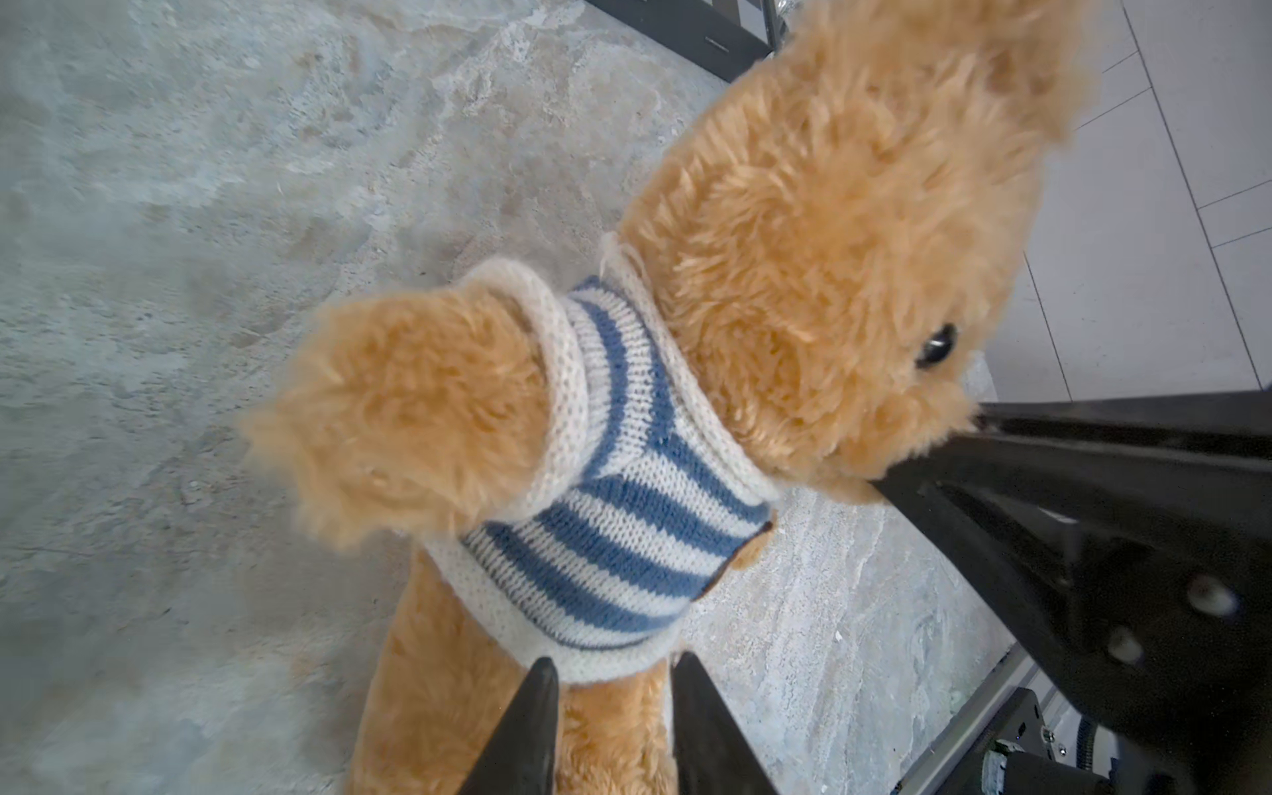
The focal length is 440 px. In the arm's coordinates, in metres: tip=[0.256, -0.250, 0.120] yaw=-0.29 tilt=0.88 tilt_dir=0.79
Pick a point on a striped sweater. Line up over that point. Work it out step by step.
Striped sweater: at (580, 578)
Spot straight below the gripper: (559, 658)
Offset right in the picture ≈ 0.000 m
Offset up in the picture ≈ 0.019 m
Picture right, in the arm's axes = (cos(yaw), sin(yaw)) = (cos(-0.29), sin(-0.29)) = (0.958, -0.286)
Picture up, in the arm's axes = (-sin(yaw), cos(yaw)) = (0.286, 0.958)
Move = offset right × picture right + offset up × picture up = 0.000 × (0.958, -0.286) + 0.019 × (0.286, 0.958) = (0.005, 0.018) m
Goal = tip + move = (0.256, -0.250) + (0.005, 0.018) = (0.261, -0.232) m
Length of the move = √(0.005² + 0.018²) = 0.019 m
Lined up to begin with (within 0.02 m)? 0.019 < 0.02, so yes
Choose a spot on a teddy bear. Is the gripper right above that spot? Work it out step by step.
Teddy bear: at (580, 440)
Spot straight below the gripper: (559, 658)
Offset right in the picture ≈ -0.014 m, after correcting for the viewing angle (in raw pixels, the point is right of the landing spot)
Offset up in the picture ≈ 0.044 m
Picture right, in the arm's axes = (cos(yaw), sin(yaw)) = (cos(-0.29), sin(-0.29)) = (0.958, -0.286)
Picture up, in the arm's axes = (-sin(yaw), cos(yaw)) = (0.286, 0.958)
Move = offset right × picture right + offset up × picture up = -0.014 × (0.958, -0.286) + 0.044 × (0.286, 0.958) = (-0.001, 0.046) m
Goal = tip + move = (0.256, -0.250) + (-0.001, 0.046) = (0.255, -0.204) m
Length of the move = √((-0.001)² + 0.046²) = 0.046 m
Lined up (within 0.02 m)? 0.046 ≥ 0.02, so no
